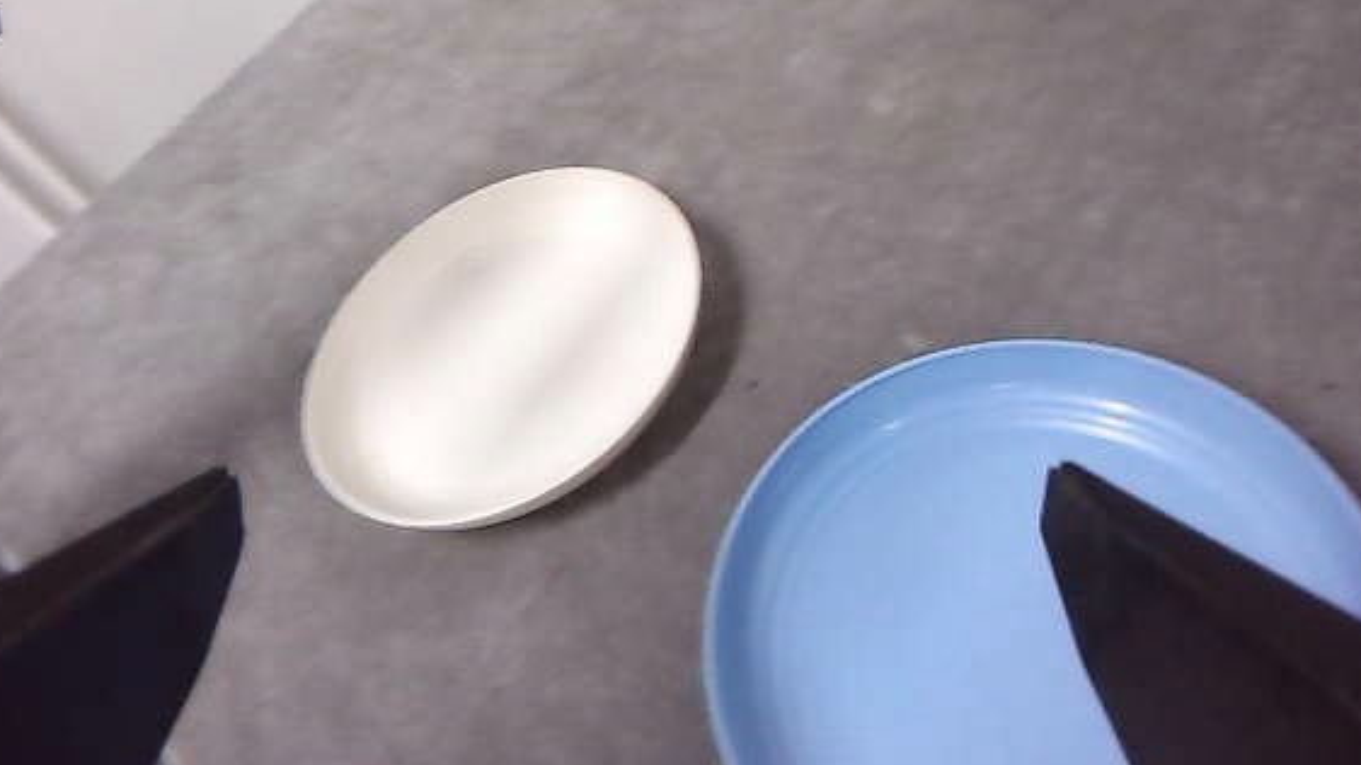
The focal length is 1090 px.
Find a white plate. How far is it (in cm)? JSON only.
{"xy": [507, 347], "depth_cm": 51.4}
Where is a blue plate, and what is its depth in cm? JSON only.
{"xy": [986, 582], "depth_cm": 35.6}
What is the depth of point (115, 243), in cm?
72.8
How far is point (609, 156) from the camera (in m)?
0.586
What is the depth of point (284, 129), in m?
0.738
